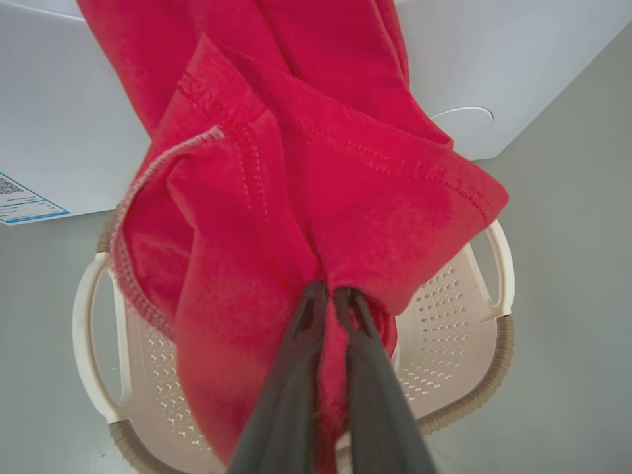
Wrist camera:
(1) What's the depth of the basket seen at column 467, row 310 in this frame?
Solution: Roughly 26.4 cm
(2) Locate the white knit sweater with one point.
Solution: I can't spot any white knit sweater.
